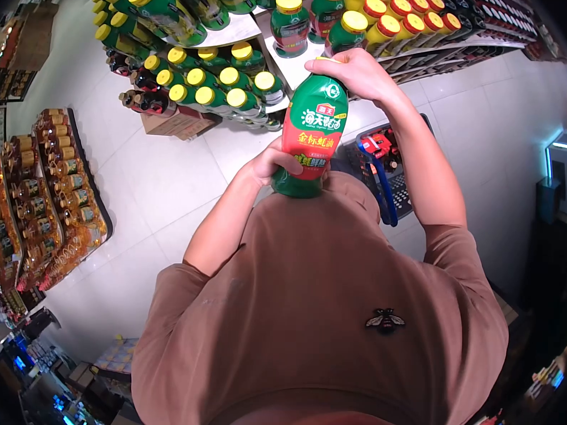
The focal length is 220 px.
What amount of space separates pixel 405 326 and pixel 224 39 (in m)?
0.630

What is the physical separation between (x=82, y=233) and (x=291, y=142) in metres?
2.317

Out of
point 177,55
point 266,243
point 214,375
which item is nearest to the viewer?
point 214,375

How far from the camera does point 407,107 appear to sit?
242mm

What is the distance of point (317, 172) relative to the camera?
360 millimetres

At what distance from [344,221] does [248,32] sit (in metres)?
0.485

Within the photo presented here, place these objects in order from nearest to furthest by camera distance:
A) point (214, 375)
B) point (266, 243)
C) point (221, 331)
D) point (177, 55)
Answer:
point (214, 375) < point (221, 331) < point (266, 243) < point (177, 55)

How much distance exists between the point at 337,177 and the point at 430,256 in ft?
1.051

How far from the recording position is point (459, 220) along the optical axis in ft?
0.886

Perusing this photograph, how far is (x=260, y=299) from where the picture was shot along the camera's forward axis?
20.8 centimetres

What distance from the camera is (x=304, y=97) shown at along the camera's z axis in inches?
11.28

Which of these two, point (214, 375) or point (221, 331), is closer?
point (214, 375)

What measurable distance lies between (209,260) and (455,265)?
1.267 ft

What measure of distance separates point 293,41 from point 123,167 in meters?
1.941

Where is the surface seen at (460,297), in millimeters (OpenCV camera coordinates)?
(177, 81, 152)

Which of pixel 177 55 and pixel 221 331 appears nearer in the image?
pixel 221 331

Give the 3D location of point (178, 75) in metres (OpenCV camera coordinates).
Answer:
(-0.337, -0.456, 0.562)

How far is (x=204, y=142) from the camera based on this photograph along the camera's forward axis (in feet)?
4.863

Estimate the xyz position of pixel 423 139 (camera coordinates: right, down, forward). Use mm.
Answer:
(195, -103, 249)

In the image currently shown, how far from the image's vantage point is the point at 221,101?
1.980 feet

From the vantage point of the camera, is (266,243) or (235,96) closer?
(266,243)

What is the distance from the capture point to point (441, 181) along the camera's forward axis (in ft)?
0.850

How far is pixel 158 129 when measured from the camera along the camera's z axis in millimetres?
997
